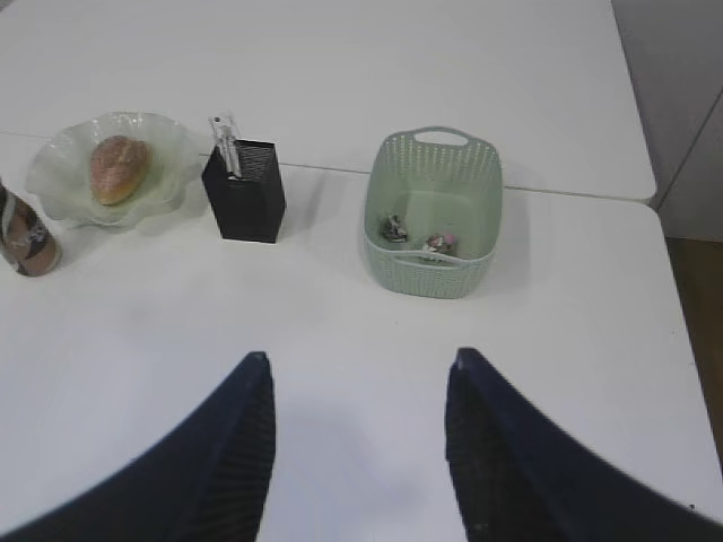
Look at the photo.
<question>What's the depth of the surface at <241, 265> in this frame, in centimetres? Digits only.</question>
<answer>69.5</answer>
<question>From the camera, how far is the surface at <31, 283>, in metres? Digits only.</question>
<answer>0.688</answer>
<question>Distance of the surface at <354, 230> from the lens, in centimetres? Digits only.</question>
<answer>72.7</answer>
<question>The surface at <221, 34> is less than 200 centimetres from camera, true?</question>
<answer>yes</answer>
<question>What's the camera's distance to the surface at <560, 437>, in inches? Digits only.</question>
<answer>3.3</answer>
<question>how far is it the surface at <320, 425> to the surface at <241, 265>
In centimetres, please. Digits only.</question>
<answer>23.4</answer>
